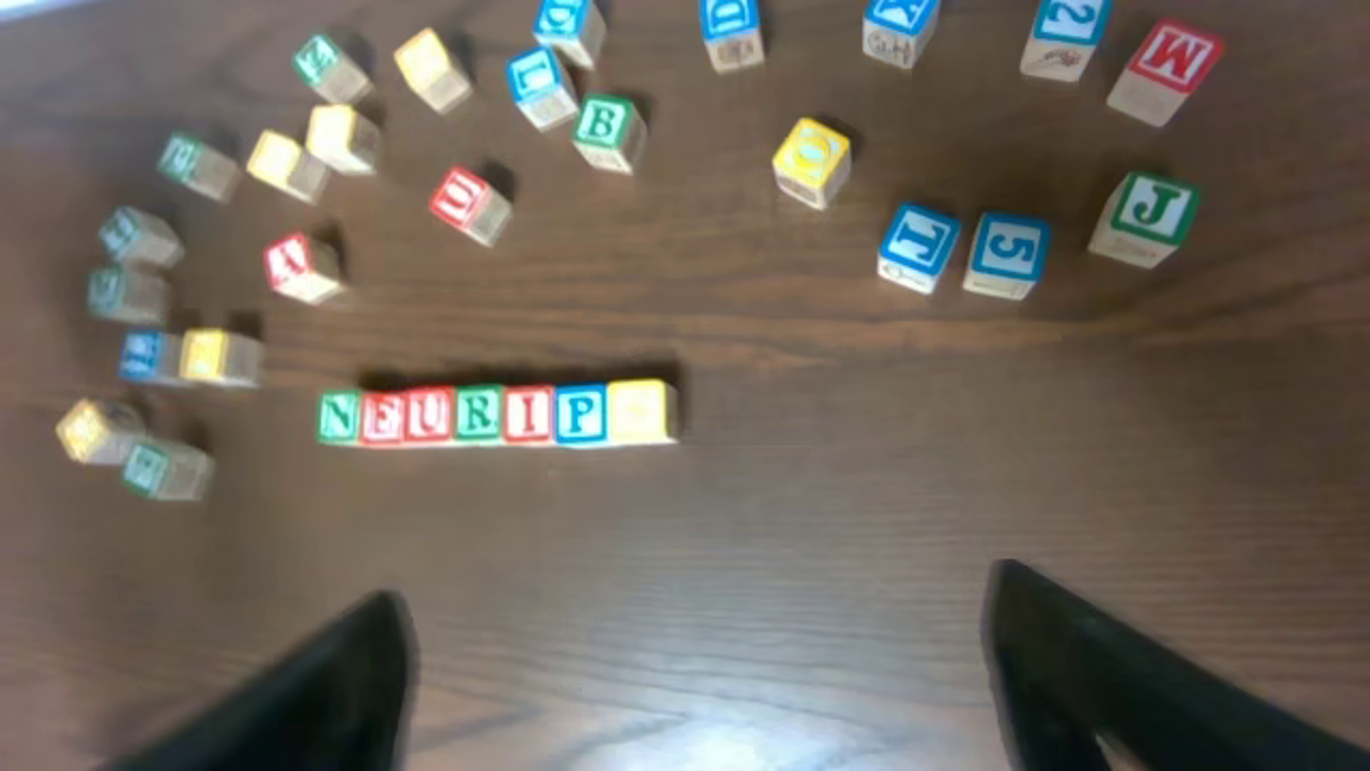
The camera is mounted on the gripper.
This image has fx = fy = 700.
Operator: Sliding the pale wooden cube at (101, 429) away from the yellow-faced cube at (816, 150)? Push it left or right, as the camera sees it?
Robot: left
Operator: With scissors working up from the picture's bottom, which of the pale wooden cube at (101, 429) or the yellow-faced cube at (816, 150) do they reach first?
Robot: the pale wooden cube
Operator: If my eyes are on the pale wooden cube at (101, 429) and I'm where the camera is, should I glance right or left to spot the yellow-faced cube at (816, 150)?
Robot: right
